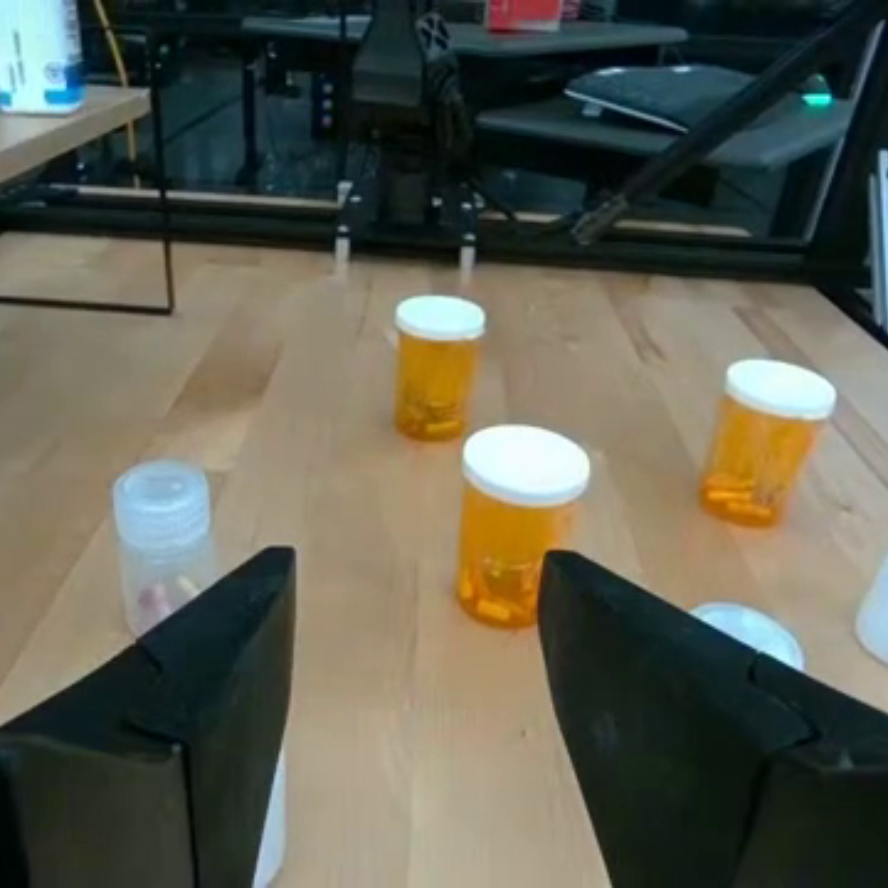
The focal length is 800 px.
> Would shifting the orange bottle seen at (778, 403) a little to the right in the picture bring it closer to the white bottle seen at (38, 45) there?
No.
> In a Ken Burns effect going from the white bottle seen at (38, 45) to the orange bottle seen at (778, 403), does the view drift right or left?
Right.
